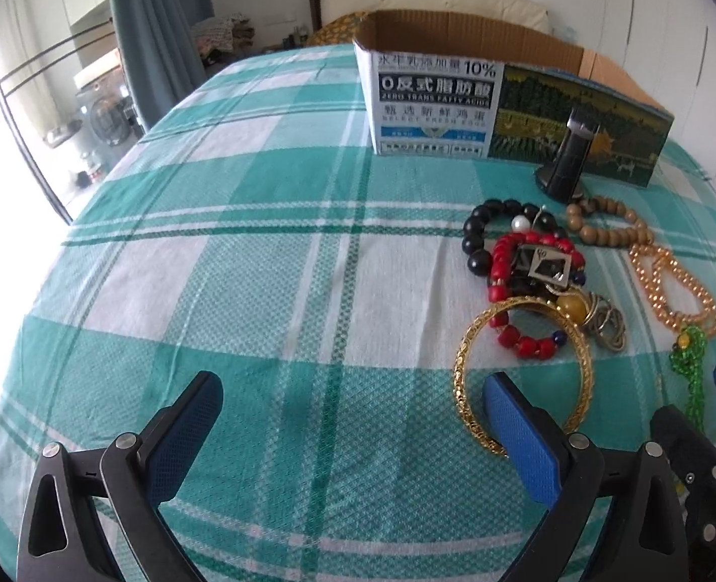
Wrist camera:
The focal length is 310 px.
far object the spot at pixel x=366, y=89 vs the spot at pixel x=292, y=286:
the spot at pixel x=366, y=89
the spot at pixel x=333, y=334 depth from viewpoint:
136 millimeters
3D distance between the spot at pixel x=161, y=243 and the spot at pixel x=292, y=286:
108 millimeters
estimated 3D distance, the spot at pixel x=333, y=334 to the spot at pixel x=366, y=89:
165 millimeters
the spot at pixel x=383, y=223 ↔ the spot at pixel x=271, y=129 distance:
171 millimeters
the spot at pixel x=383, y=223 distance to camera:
174 millimeters
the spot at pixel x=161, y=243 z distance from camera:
179 millimeters
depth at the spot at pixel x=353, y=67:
374 millimeters
